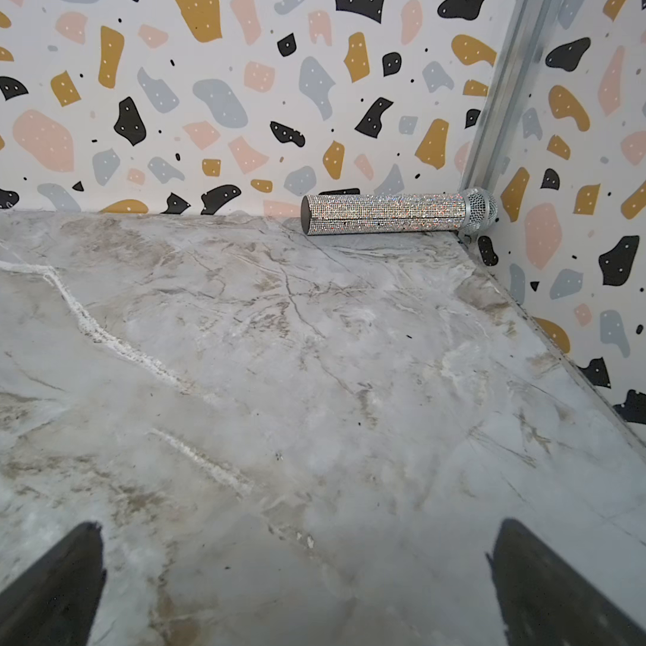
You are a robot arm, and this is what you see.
Depth to the glittery silver cylinder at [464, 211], please.
(A) 17.6 inches (B) 26.2 inches (C) 8.0 inches (D) 11.9 inches
Answer:
A
I need to line up with the glittery silver cylinder. How far sideways?
(A) right 7.4 inches (B) left 7.4 inches
Answer:
A
